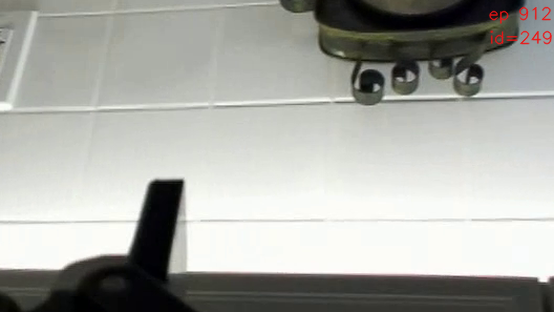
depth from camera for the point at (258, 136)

69 cm

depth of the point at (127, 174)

69 cm

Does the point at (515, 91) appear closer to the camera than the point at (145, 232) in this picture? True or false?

false

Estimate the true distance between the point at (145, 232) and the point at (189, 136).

57 cm

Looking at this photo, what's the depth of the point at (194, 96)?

72 cm

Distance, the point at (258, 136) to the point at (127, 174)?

12 cm

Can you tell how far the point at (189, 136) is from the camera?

70 cm

